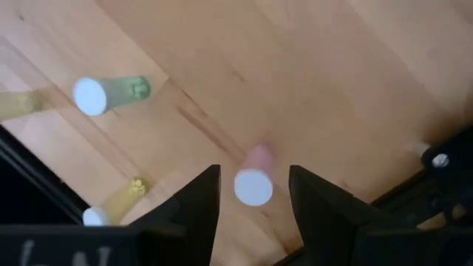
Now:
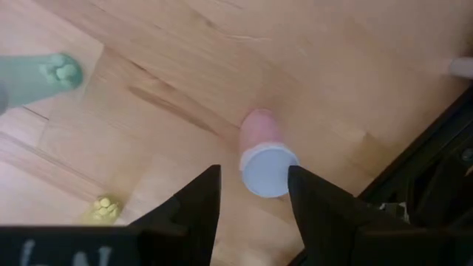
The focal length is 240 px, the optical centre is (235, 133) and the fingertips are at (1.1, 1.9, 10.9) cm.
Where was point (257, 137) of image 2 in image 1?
[255, 164]
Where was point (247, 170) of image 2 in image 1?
[239, 183]
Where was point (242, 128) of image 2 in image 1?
[248, 155]
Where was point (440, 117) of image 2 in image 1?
[400, 185]
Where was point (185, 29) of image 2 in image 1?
[224, 79]
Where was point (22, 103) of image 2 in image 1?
[113, 106]
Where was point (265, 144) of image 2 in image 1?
[256, 170]
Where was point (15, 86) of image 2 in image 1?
[113, 95]
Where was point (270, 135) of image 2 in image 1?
[264, 164]
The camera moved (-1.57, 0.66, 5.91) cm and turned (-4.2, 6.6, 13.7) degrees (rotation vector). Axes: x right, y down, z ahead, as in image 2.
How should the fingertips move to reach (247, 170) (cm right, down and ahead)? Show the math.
Same point in image 1: (239, 183)
Lens distortion: small
With the camera's turn undone = (239, 183) rotated by (4.2, -6.6, -13.7) degrees = (221, 166)
Parallax in x = 221 - 247 = -26 px
Pixels from centre = 221 - 235 = -14 px
Depth = (focal length * move right - pixels from centre * move ahead) / parallax = (240 * (-1.57) - (-14) * 5.91) / (-26) = (-376.8 - (-82.74)) / (-26) = -294.06 / (-26) = 11.3 cm
Right of the camera = (x - centre x) * depth / focal length = (247 - 235) * 11.3 / 240 = 0.6 cm
Down from the camera = (y - centre y) * depth / focal length = (170 - 133) * 11.3 / 240 = 1.7 cm
From the fingertips = (right, down, depth) - fingertips = (0.6, 1.7, 11.3) - (1.1, 1.9, 10.9) = (-0.5, -0.2, 0.4) cm
Would the fingertips close on that exact spot? yes
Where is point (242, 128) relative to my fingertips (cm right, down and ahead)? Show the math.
Same point in image 1: (248, 155)
Lens distortion: small
With the camera's turn undone = (248, 155) rotated by (4.2, -6.6, -13.7) degrees = (223, 137)
Parallax in x = 223 - 242 = -19 px
Pixels from centre = 223 - 235 = -12 px
Depth = (focal length * move right - pixels from centre * move ahead) / parallax = (240 * (-1.57) - (-12) * 5.91) / (-19) = (-376.8 - (-70.92)) / (-19) = -305.88 / (-19) = 16.1 cm
Right of the camera = (x - centre x) * depth / focal length = (242 - 235) * 16.1 / 240 = 0.5 cm
Down from the camera = (y - centre y) * depth / focal length = (128 - 133) * 16.1 / 240 = -0.3 cm
From the fingertips = (right, down, depth) - fingertips = (0.5, -0.3, 16.1) - (1.1, 1.9, 10.9) = (-0.6, -2.2, 5.2) cm
Would the fingertips close on that exact spot? no
